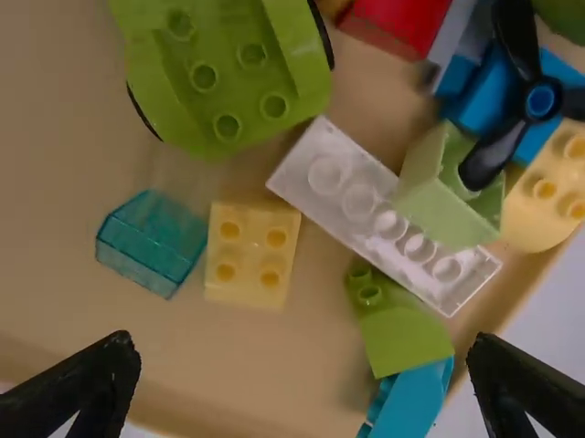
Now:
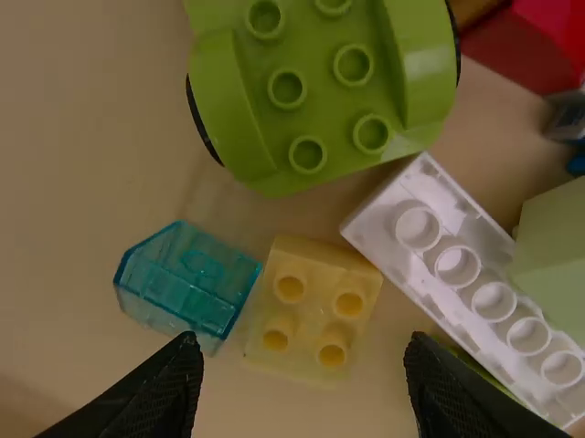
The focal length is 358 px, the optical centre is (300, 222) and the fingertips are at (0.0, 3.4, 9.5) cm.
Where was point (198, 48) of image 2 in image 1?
[131, 54]
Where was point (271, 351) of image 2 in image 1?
[224, 281]
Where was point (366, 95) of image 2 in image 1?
[264, 78]
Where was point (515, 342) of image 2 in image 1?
[411, 255]
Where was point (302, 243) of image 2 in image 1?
[238, 197]
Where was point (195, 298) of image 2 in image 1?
[157, 251]
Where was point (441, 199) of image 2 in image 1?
[341, 152]
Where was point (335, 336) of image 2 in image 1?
[270, 264]
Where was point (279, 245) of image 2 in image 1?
[217, 200]
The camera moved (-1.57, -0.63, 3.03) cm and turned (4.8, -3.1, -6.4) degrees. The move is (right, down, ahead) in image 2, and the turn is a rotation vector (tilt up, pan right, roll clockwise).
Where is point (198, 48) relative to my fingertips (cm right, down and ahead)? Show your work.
Match in image 1: (131, 54)
Lens distortion: small
Corrected for the turn = (131, 54) rotated by (-4.8, 3.1, 6.4) degrees = (176, 77)
Parallax in y = 77 - 48 = 29 px
Pixels from centre = 77 - 222 = -145 px
Depth = (focal length * move down - pixels from centre * move ahead) / parallax = (358 * (-0.63) - (-145) * 3.03) / 29 = (-225.54 - (-439.35)) / 29 = 213.81 / 29 = 7.4 cm
Right of the camera = (x - centre x) * depth / focal length = (198 - 300) * 7.4 / 358 = -2.1 cm
Down from the camera = (y - centre y) * depth / focal length = (48 - 222) * 7.4 / 358 = -3.6 cm
Offset = (right, down, depth) - fingertips = (-2.1, -3.6, 7.4) - (0.0, 3.4, 9.5) = (-2.1, -7.0, -2.1) cm
Would closing now pinch that exact spot? no
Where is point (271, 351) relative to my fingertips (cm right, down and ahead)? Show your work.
Match in image 1: (224, 281)
Lens distortion: small
Corrected for the turn = (224, 281) rotated by (-4.8, 3.1, 6.4) degrees = (235, 304)
Parallax in y = 304 - 351 = -47 px
Pixels from centre = 304 - 222 = 82 px
Depth = (focal length * move down - pixels from centre * move ahead) / parallax = (358 * (-0.63) - 82 * 3.03) / (-47) = (-225.54 - 248.46) / (-47) = -474 / (-47) = 10.1 cm
Right of the camera = (x - centre x) * depth / focal length = (271 - 300) * 10.1 / 358 = -0.8 cm
Down from the camera = (y - centre y) * depth / focal length = (351 - 222) * 10.1 / 358 = 3.6 cm
Offset = (right, down, depth) - fingertips = (-0.8, 3.6, 10.1) - (0.0, 3.4, 9.5) = (-0.8, 0.2, 0.6) cm
Would closing now pinch that exact spot? yes
